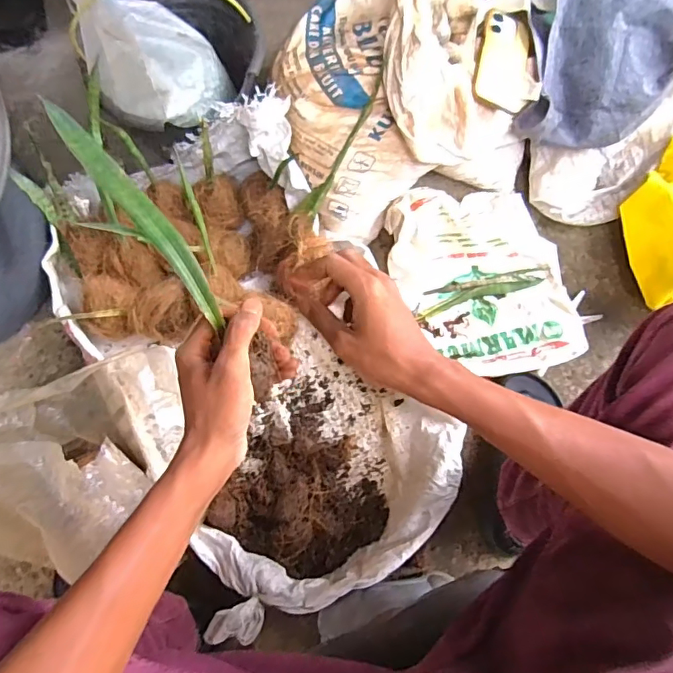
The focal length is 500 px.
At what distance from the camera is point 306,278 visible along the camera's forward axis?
426 mm

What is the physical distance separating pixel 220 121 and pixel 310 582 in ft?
2.242

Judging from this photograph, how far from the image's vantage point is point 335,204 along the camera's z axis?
815mm

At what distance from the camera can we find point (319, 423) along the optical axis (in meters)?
0.815

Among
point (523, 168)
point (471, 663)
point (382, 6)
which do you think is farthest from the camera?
point (523, 168)

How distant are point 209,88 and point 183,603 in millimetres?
737

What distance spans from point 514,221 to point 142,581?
0.822 metres

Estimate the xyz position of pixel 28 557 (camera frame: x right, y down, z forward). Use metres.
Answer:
(-0.437, 0.313, 0.691)

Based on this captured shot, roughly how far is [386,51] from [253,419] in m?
0.577

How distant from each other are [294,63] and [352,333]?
543 millimetres

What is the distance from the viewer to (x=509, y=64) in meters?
0.769

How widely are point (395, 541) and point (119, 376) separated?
491mm

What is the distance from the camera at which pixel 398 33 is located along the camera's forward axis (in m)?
0.666

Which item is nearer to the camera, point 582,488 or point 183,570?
point 582,488

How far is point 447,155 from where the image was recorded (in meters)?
0.749

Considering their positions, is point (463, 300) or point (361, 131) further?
point (463, 300)

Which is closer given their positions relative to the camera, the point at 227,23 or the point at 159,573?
the point at 159,573

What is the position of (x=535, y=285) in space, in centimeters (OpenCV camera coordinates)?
(34.4, -8.8, 86.4)

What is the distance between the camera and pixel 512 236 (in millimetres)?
899

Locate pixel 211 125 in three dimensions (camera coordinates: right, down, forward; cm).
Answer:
(-18.4, -31.0, 73.1)

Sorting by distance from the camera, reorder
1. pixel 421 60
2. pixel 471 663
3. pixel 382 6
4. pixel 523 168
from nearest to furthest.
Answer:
pixel 471 663 → pixel 421 60 → pixel 382 6 → pixel 523 168

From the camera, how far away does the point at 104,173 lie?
355 mm

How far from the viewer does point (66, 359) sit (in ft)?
2.785
